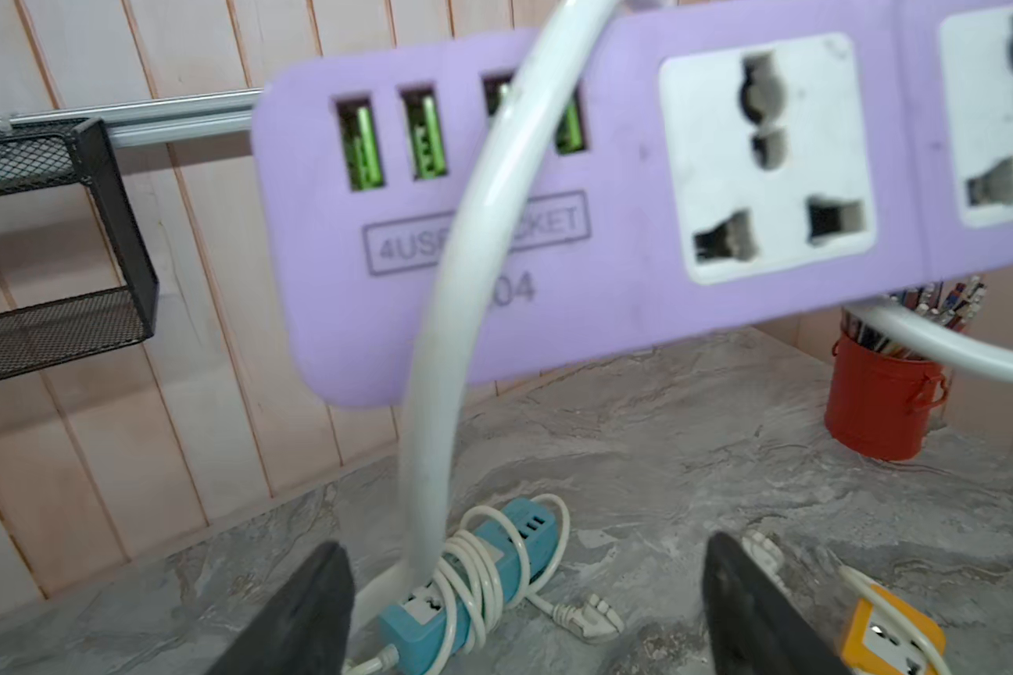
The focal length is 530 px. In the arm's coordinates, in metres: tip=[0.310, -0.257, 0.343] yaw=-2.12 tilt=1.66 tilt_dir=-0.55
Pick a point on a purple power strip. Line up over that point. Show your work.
Purple power strip: pixel (600, 203)
Spot straight below the gripper: (526, 557)
Offset right in the picture ≈ 0.016 m
Offset up in the picture ≈ 0.009 m
Picture right, in the arm's axes = (cos(yaw), sin(yaw)) = (cos(-2.12), sin(-2.12)) = (-0.522, -0.853)
Picture up, in the arm's axes = (-sin(yaw), cos(yaw)) = (0.853, -0.522)
Move = offset right × picture right + offset up × picture up = 0.016 × (-0.522, -0.853) + 0.009 × (0.853, -0.522) = (-0.001, -0.018) m
Goal = tip + move = (0.310, -0.257) + (-0.001, -0.018) = (0.309, -0.275) m
Distance to move = √((-0.001)² + (-0.018)²) = 0.018 m
Lined up before the move (within 0.02 m)? 0.018 < 0.02, so yes
